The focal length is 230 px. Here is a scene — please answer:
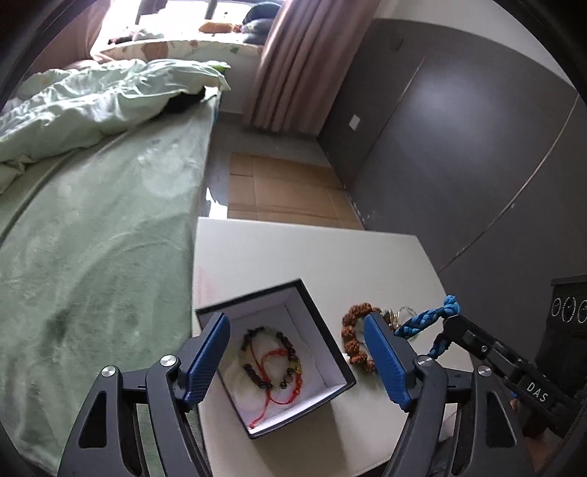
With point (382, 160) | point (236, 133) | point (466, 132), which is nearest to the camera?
point (466, 132)

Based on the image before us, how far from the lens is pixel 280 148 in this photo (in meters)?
1.402

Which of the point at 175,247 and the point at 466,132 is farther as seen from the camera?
the point at 466,132

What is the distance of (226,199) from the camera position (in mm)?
973

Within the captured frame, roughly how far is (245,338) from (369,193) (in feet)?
3.514

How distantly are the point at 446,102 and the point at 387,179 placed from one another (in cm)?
48.7

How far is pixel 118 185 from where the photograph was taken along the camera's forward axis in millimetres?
280

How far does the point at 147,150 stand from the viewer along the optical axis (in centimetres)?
35.4

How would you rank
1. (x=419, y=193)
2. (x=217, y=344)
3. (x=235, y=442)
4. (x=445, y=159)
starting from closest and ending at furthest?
1. (x=217, y=344)
2. (x=235, y=442)
3. (x=445, y=159)
4. (x=419, y=193)

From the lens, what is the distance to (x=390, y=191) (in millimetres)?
965

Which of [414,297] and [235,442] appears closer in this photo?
[235,442]

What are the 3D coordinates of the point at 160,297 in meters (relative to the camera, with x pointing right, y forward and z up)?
(-0.151, 0.217, -0.047)

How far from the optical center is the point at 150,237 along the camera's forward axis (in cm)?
25.3

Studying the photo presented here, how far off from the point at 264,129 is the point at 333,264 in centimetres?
157.1

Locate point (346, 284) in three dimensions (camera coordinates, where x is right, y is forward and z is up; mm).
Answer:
(73, 314, -42)

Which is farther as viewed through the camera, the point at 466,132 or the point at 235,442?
the point at 466,132

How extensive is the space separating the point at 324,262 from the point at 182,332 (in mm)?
212

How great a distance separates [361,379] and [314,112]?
165.9cm

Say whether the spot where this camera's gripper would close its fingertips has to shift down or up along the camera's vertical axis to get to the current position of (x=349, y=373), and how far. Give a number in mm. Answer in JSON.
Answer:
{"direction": "down", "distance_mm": 71}

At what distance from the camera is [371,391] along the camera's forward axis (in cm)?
22.8

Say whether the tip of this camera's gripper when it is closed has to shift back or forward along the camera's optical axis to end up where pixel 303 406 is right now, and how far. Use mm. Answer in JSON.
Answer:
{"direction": "forward", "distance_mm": 35}

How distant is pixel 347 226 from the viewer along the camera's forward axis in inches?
43.96

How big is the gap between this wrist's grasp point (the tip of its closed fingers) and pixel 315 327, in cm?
8.6

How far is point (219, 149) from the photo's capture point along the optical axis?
119.0 centimetres

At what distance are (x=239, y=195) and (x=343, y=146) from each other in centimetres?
77.3

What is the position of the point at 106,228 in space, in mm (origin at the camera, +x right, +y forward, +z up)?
(-260, 230, 37)

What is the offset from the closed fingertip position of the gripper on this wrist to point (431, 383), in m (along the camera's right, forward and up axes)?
(0.047, -0.072, -0.010)
